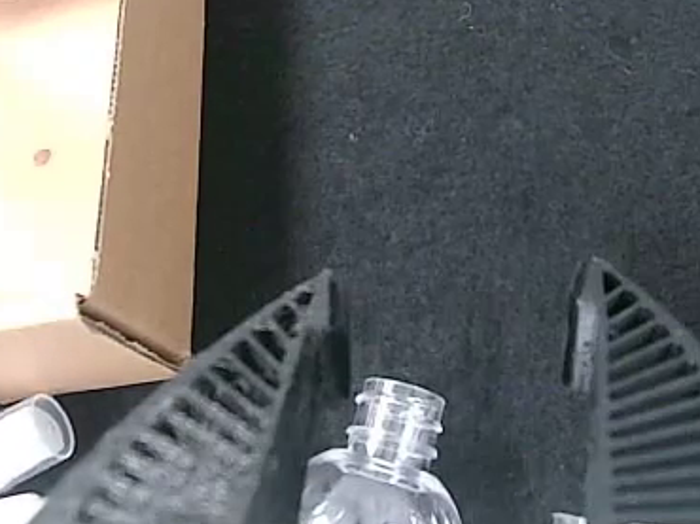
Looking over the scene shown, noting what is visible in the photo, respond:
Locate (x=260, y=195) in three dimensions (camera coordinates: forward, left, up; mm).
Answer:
(250, 26, 19)

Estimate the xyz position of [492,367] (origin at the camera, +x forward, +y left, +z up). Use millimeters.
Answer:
(210, -35, -26)

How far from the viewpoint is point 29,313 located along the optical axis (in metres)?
0.20

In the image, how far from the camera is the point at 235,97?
0.27 metres

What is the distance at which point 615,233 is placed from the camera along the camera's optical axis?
21.4 cm

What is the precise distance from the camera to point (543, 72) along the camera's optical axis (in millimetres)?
237

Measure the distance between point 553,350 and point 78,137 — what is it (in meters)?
0.17

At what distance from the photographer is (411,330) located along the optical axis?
0.723 ft

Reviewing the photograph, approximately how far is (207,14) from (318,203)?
8.5 cm

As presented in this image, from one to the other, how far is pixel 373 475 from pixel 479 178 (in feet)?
0.30

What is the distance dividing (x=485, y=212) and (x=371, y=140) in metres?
0.04

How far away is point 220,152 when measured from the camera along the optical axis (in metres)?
0.26

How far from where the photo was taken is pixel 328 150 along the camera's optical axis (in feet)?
0.81

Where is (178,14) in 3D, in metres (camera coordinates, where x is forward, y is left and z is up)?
(0.258, 0.052, 0.075)

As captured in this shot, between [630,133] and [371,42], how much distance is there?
0.08 meters

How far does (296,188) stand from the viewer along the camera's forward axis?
0.25 meters

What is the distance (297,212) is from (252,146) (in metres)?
0.03

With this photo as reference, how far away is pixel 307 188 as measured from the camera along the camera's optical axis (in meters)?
0.25
